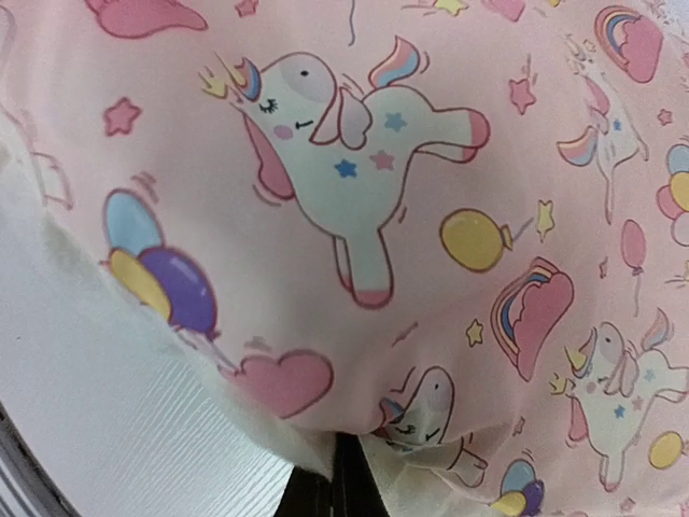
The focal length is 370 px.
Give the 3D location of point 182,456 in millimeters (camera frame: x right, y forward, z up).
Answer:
(-108, 219, -138)

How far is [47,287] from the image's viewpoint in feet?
0.834

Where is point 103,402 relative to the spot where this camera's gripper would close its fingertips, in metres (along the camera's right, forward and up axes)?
(-0.177, 0.136, -0.057)

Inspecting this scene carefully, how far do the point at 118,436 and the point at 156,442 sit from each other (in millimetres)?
34

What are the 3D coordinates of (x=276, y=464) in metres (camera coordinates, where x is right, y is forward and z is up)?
(-0.040, 0.217, -0.135)

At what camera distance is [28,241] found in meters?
0.266

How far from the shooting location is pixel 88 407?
228 mm

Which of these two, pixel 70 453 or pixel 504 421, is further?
pixel 70 453

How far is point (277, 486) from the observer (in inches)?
8.36

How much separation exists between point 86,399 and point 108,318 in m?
0.069

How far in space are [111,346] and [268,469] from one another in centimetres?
14.7

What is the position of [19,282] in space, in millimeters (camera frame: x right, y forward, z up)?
(-295, 257, -22)

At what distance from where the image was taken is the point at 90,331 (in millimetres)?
244

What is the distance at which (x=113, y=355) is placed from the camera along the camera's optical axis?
0.238m

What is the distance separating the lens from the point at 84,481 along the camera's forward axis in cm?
21.3

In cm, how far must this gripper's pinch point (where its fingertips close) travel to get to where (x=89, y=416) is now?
24.4

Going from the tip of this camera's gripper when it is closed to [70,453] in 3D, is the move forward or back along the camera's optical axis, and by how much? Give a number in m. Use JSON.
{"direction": "forward", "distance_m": 0.125}

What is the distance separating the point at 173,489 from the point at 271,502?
0.240 feet

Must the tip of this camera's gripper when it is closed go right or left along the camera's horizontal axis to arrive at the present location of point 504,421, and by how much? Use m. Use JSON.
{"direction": "right", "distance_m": 0.039}

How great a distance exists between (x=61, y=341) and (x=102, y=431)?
0.081m

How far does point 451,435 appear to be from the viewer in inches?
2.88

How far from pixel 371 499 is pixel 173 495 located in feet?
0.752

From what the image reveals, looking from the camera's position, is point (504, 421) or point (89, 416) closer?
point (504, 421)

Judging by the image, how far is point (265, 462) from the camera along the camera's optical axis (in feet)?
0.712
